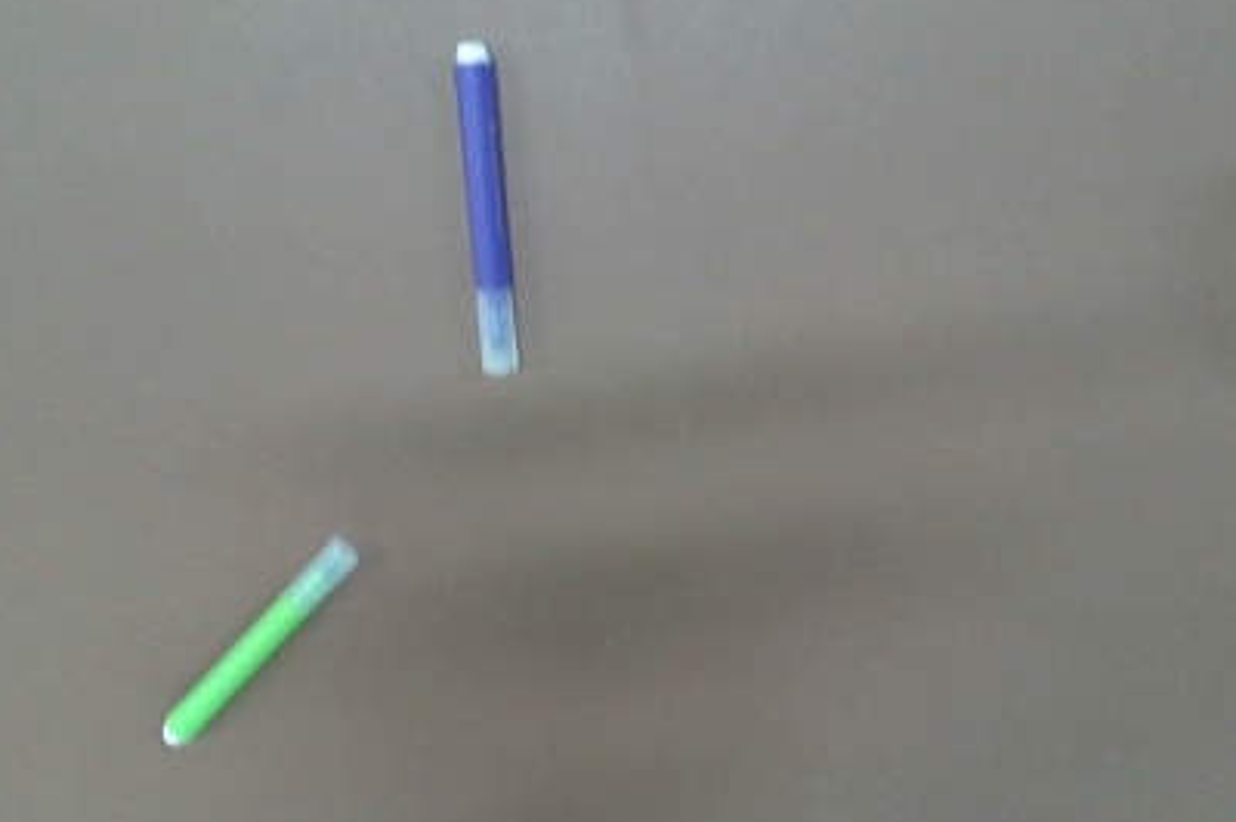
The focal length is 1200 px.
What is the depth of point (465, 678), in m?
0.562
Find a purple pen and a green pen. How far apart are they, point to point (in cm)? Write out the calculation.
Purple pen: pixel (474, 60), depth ≈ 47.4 cm
Green pen: pixel (261, 641), depth ≈ 55.2 cm
Offset across the image ≈ 26.4 cm
Depth offset = 55.2 - 47.4 = 7.8 cm
Total distance = √(offset across the image² + depth offset²) = √(26.4² + 7.8²) = 27.5 cm
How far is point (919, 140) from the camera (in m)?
0.481
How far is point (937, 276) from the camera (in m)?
0.497
